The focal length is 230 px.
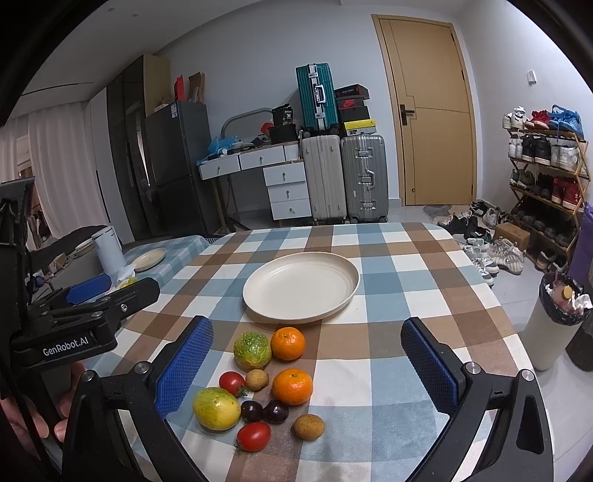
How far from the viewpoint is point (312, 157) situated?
5.601ft

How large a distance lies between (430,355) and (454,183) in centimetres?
274.2

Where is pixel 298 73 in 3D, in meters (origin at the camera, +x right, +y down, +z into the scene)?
(-0.074, -1.505, 1.423)

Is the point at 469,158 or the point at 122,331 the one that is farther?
the point at 469,158

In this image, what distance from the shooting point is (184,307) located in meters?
0.394

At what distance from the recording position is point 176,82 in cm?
161.2

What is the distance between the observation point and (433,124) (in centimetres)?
182.7

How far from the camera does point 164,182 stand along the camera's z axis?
1.927m

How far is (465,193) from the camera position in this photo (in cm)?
213.2

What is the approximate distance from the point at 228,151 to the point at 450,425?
2.132 m

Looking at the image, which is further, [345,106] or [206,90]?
[206,90]

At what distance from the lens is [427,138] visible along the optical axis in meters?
1.918

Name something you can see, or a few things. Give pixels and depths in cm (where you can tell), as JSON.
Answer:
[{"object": "bin", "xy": [556, 326]}, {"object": "yellow-green fruit", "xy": [216, 408], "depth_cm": 16.7}, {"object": "green-yellow fruit", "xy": [252, 349], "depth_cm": 24.0}, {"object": "cream plate", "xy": [301, 286], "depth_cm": 40.7}]

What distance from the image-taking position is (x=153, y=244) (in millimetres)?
1119

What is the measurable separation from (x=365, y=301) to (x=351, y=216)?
64.26 inches

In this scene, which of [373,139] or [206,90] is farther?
[206,90]

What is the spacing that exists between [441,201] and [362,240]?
2266 millimetres

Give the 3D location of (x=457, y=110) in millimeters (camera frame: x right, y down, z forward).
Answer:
(1643, -1592, 1681)
